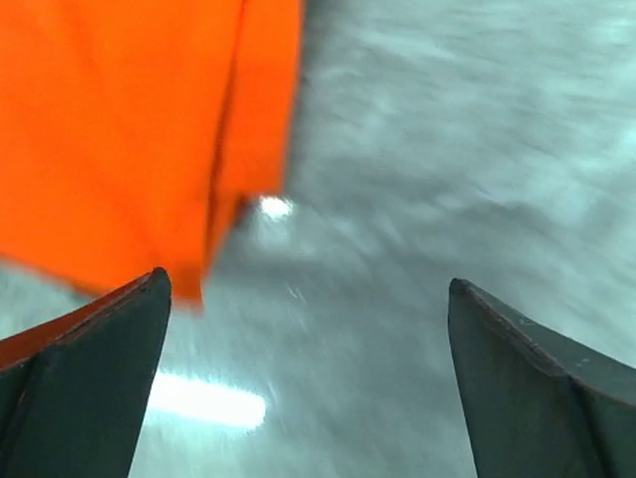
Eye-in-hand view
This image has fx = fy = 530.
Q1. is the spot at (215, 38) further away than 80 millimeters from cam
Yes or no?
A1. yes

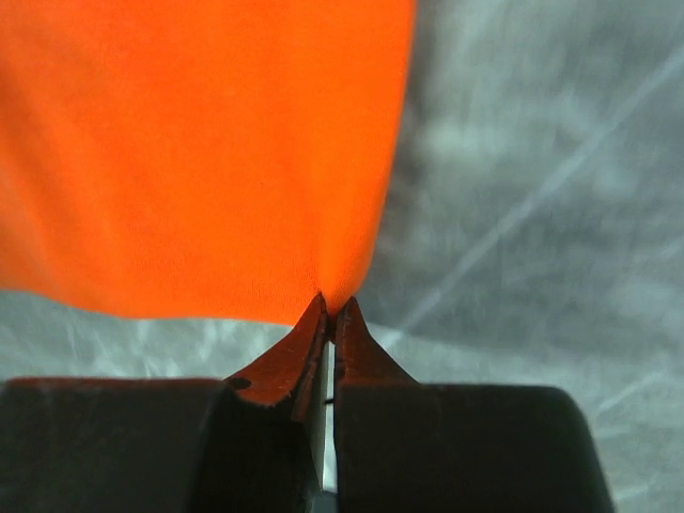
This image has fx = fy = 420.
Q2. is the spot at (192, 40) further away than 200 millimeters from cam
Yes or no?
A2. no

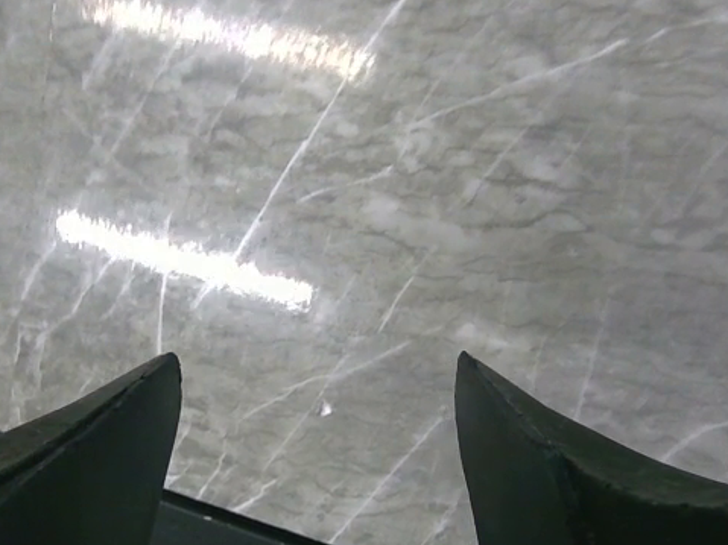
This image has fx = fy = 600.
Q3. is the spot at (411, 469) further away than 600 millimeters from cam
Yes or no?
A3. no

